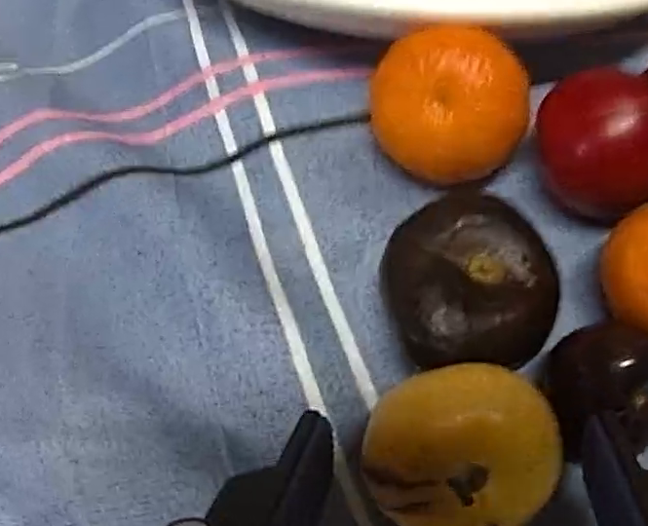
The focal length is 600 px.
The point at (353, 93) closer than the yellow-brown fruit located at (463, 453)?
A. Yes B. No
B.
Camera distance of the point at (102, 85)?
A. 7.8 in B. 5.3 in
A.
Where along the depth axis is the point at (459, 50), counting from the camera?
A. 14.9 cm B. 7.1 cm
A.
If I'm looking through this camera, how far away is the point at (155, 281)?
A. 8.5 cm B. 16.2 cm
B.
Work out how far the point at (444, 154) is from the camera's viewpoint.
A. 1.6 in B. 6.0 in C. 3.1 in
B.
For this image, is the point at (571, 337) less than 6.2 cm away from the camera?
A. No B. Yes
A.
